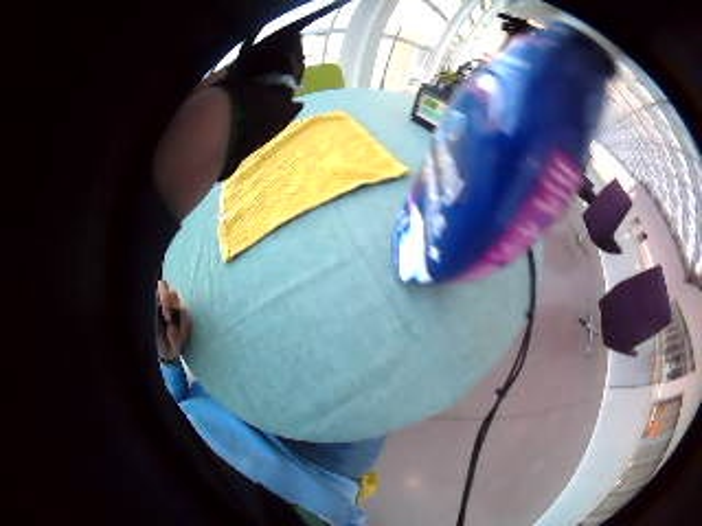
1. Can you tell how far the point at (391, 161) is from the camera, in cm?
About 22.6 cm.
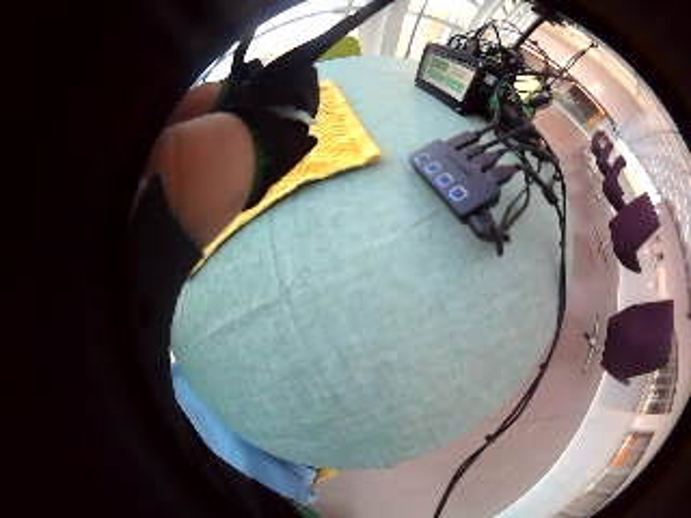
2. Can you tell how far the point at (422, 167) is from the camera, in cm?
About 13.0 cm.
